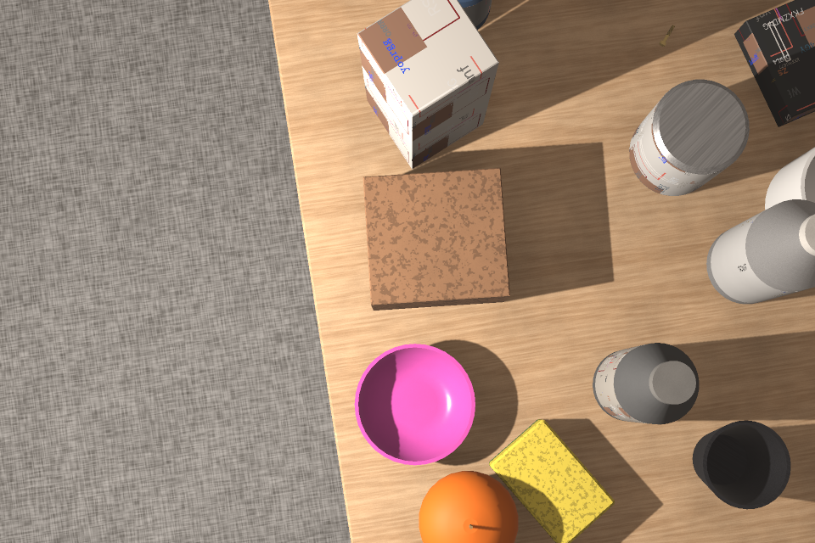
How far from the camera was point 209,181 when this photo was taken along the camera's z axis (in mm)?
1953

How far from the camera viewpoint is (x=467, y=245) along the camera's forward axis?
96.7 centimetres

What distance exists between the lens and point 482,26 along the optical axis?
1.052m

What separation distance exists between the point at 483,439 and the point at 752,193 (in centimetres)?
30.9

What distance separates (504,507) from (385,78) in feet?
1.131

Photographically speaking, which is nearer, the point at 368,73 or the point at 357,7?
the point at 368,73

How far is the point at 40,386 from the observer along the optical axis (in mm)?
1920

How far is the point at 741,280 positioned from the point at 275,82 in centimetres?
116.8

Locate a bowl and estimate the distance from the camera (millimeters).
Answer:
(414,404), 1015 millimeters

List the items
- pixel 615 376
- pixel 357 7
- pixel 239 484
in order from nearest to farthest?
1. pixel 615 376
2. pixel 357 7
3. pixel 239 484

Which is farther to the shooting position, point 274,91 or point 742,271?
point 274,91

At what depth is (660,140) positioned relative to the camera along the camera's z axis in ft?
3.054

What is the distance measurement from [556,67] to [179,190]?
3.377 ft

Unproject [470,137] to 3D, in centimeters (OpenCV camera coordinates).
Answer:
(5.4, -11.5, 104.2)

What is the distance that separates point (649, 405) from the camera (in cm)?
87.3

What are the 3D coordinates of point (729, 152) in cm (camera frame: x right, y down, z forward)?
(24.5, -9.1, 92.8)

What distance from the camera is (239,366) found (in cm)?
192.2

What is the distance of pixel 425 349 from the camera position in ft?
3.272

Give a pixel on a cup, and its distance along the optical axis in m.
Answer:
[743,464], 1.009 m
